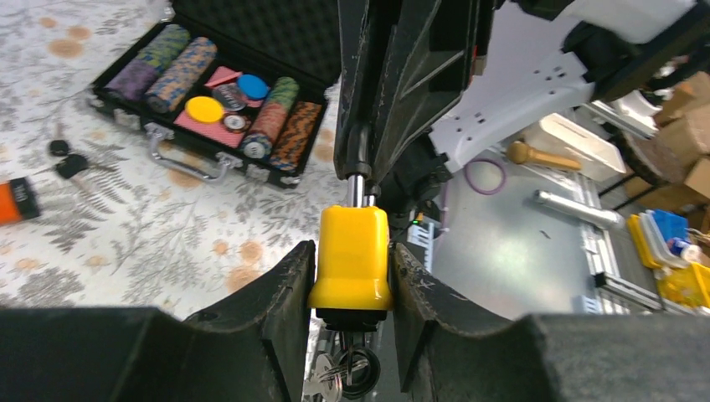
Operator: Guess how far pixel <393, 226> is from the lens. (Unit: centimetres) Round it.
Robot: It's 57cm away.
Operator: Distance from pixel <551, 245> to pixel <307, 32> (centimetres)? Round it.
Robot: Around 62cm, point to point.
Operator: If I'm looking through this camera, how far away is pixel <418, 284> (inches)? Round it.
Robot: It's roughly 4in from the lens.
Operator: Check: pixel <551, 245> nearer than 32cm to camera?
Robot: No
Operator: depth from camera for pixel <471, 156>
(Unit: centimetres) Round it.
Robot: Maybe 48cm.
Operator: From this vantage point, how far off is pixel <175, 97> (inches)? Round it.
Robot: Roughly 20in.
